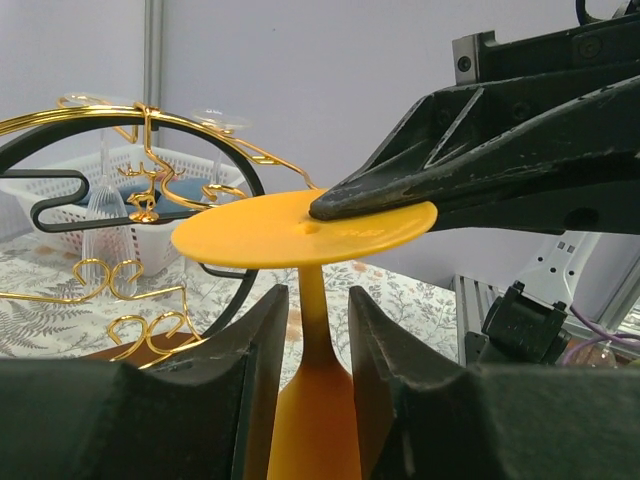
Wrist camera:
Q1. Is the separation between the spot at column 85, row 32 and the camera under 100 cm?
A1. Yes

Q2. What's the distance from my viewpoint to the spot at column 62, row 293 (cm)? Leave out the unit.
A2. 51.6

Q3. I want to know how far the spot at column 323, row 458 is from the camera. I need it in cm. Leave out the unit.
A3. 12.3

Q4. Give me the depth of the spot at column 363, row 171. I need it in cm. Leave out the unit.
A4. 13.5

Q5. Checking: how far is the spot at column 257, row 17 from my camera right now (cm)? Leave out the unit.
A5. 73.6

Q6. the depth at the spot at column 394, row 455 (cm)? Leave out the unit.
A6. 6.3

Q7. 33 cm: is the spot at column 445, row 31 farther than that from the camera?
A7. Yes

